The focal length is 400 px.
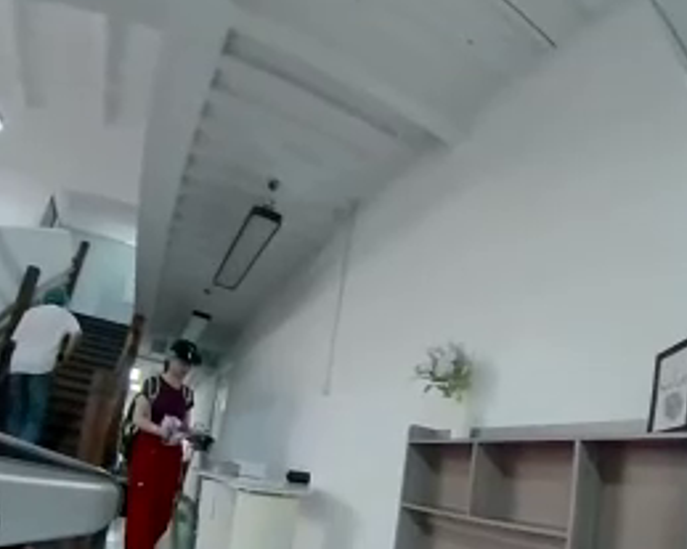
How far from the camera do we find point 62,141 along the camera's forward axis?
4059 millimetres

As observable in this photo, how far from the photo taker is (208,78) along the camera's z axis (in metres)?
2.034

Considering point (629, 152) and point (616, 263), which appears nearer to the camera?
point (616, 263)

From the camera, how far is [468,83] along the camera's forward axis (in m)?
1.950

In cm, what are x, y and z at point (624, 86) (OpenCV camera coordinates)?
(89.9, -69.5, 120.9)

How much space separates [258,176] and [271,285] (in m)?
1.409

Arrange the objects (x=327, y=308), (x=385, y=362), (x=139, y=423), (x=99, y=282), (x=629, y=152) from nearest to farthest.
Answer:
(x=629, y=152), (x=385, y=362), (x=139, y=423), (x=327, y=308), (x=99, y=282)

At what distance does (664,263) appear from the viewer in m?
0.862

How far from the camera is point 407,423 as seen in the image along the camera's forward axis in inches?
58.25

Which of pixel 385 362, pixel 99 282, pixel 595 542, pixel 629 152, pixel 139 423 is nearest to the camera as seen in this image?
pixel 595 542

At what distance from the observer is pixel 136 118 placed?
379.0 cm

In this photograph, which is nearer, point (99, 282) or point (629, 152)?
point (629, 152)

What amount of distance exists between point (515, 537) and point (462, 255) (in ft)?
3.498

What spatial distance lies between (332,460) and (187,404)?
3.527 ft

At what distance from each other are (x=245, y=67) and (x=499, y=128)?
4.197 feet

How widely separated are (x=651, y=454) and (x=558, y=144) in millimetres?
1096

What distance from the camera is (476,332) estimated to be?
135.8 centimetres

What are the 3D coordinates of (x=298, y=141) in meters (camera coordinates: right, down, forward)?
(-0.266, -0.796, 2.494)

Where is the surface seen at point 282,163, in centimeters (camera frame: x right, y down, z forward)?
(-38.2, -71.4, 265.4)

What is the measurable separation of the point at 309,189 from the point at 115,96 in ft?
7.438

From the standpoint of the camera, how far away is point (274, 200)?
296.6cm

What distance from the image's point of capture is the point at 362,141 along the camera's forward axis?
243.5 cm

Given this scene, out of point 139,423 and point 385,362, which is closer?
point 385,362
